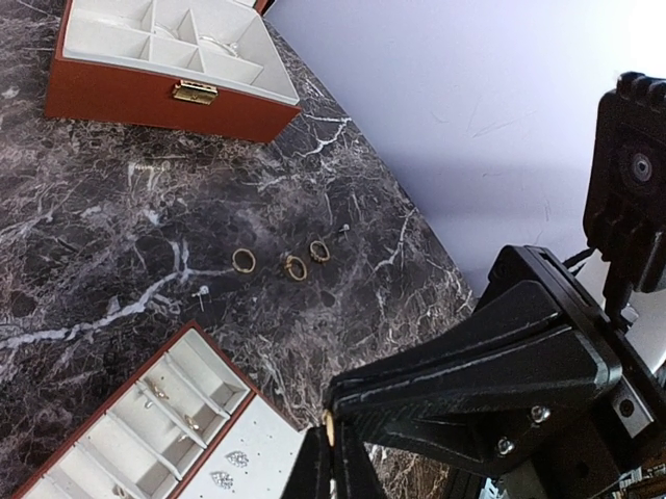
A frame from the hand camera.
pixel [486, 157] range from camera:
53.1 centimeters
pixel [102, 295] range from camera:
19.1 centimeters
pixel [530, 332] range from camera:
9.7 centimeters
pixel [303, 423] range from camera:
24.7 centimeters
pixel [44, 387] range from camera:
14.3 centimeters
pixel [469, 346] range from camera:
9.6 centimeters
